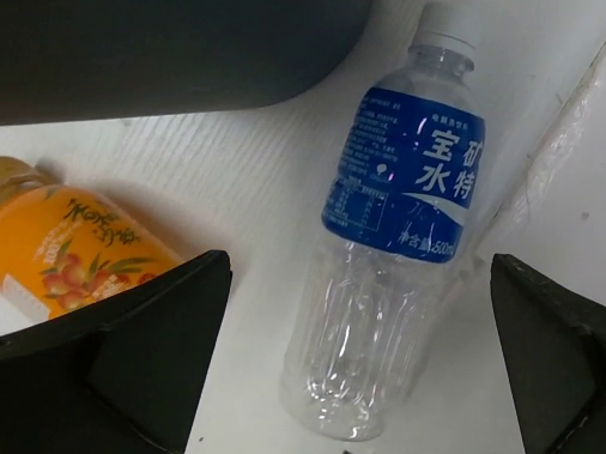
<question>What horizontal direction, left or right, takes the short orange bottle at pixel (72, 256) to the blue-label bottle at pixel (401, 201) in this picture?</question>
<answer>Right.</answer>
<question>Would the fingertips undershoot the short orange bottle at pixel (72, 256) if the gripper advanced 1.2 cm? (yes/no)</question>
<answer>Yes.</answer>
